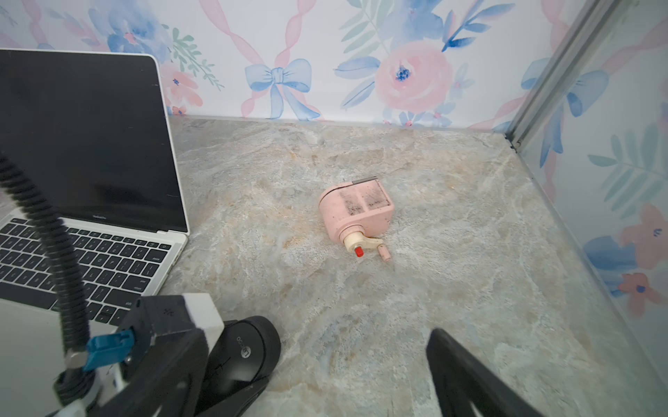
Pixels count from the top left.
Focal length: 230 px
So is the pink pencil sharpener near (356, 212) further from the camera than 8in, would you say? Yes
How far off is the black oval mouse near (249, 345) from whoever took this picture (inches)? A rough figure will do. 9
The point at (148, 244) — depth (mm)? 329
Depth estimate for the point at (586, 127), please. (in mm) 369
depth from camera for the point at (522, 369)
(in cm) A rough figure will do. 24
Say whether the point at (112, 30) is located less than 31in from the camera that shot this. Yes
